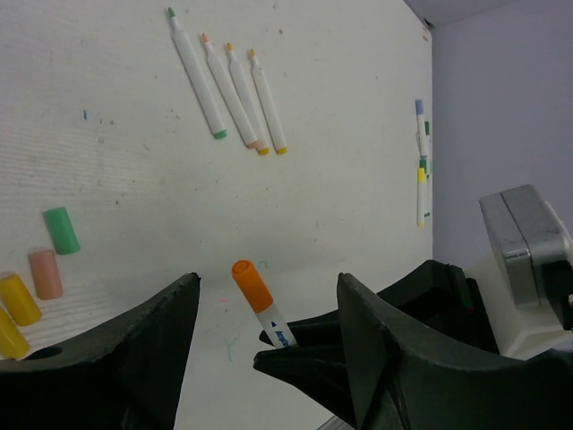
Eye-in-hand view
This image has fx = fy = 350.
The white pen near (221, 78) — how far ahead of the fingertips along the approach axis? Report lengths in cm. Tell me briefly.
23.0 centimeters along the approach axis.

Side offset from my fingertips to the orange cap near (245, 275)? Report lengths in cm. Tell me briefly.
I'd say 1.5 centimeters left.

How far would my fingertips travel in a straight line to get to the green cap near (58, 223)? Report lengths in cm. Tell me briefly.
About 15.9 centimeters straight-line.

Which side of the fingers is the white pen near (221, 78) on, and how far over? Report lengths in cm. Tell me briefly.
Approximately 5.6 centimeters left.

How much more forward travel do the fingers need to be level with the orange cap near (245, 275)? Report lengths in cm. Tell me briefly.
1.6 centimeters more.

